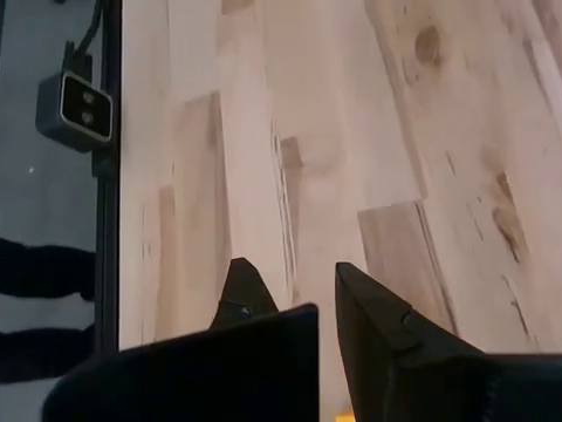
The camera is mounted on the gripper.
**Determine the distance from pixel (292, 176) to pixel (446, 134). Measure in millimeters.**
101mm

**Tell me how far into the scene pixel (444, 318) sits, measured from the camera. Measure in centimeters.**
20.3cm

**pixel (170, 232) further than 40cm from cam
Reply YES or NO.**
NO

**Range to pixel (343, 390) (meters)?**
0.213m

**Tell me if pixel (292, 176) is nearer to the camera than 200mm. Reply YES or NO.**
NO

